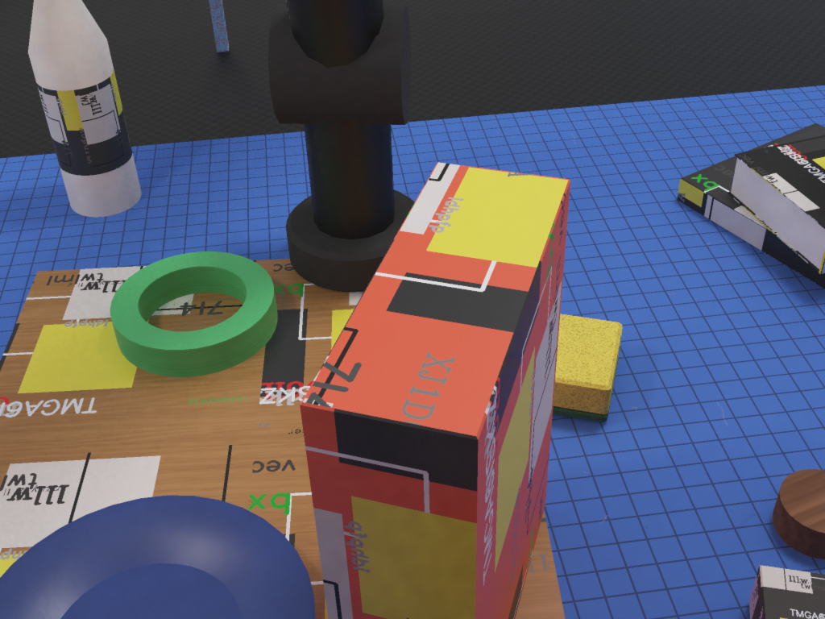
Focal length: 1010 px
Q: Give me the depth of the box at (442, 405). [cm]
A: about 33.9 cm
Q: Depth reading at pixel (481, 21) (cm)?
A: about 350.1 cm
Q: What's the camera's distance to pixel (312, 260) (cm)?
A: about 74.3 cm
